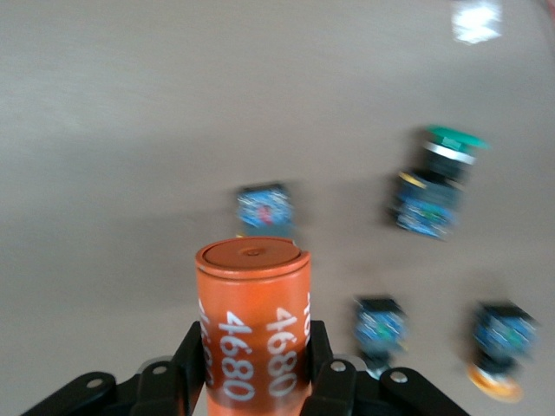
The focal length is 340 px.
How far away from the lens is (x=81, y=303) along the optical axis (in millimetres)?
286

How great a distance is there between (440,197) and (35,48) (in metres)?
0.295

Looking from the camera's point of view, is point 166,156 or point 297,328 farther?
point 166,156

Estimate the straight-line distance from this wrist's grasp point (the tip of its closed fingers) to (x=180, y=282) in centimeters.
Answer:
14.0

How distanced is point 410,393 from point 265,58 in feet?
0.695

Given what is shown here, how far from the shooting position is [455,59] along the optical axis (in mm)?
234

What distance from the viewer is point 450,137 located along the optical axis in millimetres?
235

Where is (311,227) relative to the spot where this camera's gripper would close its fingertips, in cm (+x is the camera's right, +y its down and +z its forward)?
(3.6, -5.0, 10.7)

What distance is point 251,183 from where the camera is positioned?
258 mm

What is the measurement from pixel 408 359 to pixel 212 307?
269mm

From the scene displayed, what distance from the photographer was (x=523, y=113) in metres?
0.247

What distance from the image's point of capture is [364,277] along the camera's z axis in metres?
0.288

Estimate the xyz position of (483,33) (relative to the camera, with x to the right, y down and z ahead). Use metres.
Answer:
(0.140, -0.123, 0.229)

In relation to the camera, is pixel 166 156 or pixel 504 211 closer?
pixel 166 156

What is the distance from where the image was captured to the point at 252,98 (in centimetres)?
23.8

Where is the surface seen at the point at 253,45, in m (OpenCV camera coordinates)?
(-0.018, -0.113, 0.227)

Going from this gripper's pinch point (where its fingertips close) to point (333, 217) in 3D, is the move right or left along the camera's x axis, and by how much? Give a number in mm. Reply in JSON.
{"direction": "right", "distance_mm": 53}

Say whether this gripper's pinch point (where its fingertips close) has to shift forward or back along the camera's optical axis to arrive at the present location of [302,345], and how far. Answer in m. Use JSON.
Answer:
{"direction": "back", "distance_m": 0.039}

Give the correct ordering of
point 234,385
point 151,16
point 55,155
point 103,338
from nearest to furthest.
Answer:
point 234,385 → point 151,16 → point 55,155 → point 103,338

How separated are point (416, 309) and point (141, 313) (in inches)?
9.58

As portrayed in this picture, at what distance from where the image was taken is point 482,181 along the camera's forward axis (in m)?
0.263

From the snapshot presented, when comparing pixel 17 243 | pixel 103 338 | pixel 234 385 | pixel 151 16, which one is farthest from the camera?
pixel 103 338

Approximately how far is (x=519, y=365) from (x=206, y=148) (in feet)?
1.173

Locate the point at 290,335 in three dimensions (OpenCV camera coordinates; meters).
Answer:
(0.004, 0.044, 0.120)

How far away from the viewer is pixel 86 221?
0.263 m

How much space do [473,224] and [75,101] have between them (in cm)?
31.9

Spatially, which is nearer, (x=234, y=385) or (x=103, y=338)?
(x=234, y=385)
